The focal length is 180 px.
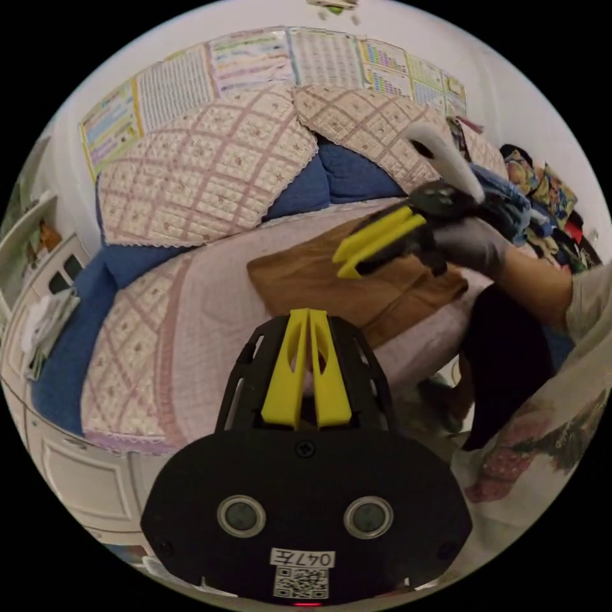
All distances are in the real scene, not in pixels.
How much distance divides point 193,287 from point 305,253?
501 millimetres

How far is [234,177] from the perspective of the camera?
30.09 inches

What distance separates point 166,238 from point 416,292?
1252mm

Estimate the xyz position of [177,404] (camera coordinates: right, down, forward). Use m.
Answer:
(-0.369, 0.264, 0.390)

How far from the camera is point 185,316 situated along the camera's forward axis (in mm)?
588

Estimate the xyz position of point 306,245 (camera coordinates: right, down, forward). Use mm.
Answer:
(-3, -276, 725)

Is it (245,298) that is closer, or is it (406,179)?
(245,298)

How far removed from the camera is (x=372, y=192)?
1029 millimetres

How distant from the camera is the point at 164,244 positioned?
80.5 centimetres

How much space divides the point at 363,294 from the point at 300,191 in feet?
2.578

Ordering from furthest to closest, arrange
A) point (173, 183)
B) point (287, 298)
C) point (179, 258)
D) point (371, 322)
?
1. point (179, 258)
2. point (173, 183)
3. point (287, 298)
4. point (371, 322)

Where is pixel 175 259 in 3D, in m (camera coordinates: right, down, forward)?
(-0.821, -0.323, 0.916)

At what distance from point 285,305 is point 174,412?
466mm

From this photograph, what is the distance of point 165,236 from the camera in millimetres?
786

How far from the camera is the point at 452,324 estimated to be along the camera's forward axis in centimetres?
45.8

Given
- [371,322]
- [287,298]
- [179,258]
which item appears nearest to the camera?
[371,322]

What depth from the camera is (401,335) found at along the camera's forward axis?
453mm

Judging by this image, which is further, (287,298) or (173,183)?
(173,183)

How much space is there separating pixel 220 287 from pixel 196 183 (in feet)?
2.192

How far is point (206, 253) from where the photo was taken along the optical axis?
2.825 ft

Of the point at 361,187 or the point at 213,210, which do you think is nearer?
the point at 213,210

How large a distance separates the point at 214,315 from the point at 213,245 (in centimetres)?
55.8

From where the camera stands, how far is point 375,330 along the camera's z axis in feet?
1.515
